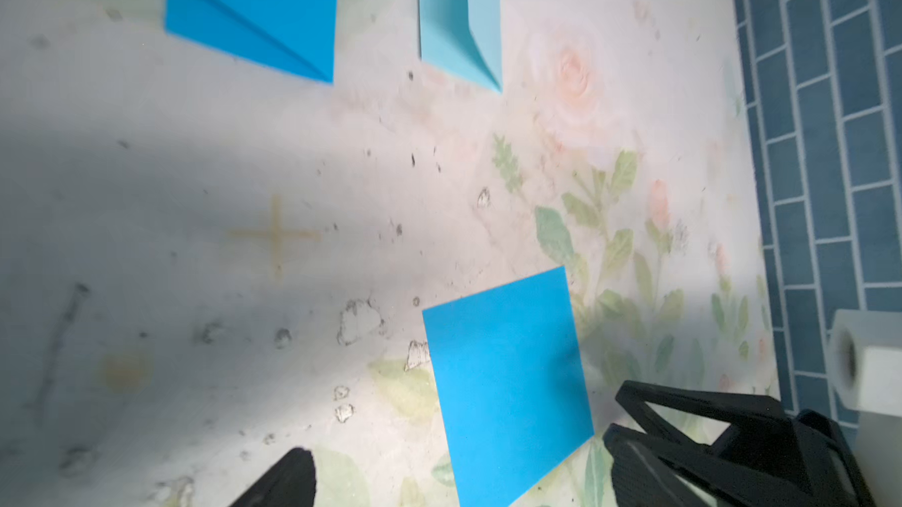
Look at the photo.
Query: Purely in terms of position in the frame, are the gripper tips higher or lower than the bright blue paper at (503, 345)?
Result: lower
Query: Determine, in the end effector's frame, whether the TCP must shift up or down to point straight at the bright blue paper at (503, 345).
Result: down
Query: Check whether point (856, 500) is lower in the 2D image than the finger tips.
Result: yes
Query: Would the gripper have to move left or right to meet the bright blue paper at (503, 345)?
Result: right
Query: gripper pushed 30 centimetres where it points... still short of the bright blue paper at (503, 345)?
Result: no
